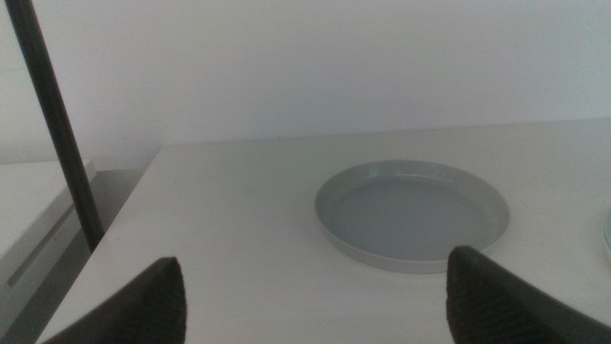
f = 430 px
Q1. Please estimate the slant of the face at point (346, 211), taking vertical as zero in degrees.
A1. 90 degrees

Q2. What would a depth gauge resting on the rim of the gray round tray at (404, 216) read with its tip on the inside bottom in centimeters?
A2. 1.6cm

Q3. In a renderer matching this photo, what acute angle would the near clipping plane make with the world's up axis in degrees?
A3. 27 degrees

